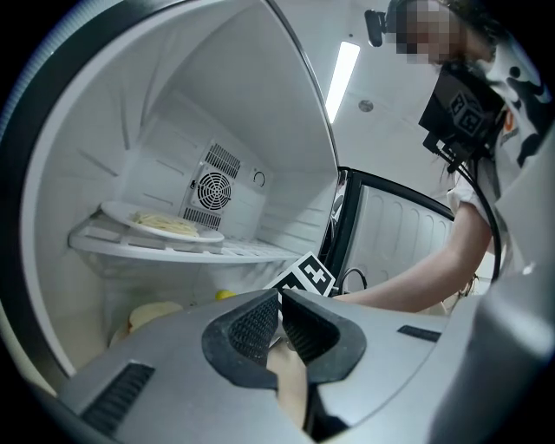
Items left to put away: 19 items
**So how far is the round fan grille at (x=208, y=187) from the white plate at (x=179, y=237)?**
0.175 metres.

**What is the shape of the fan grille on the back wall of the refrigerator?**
Round

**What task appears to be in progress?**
Handling items in a refrigerator

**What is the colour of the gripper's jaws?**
The gripper's jaws are black.

**More than 0.2 metres between the camera and the spot at (x=238, y=139)?**
Yes.

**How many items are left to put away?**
19 items

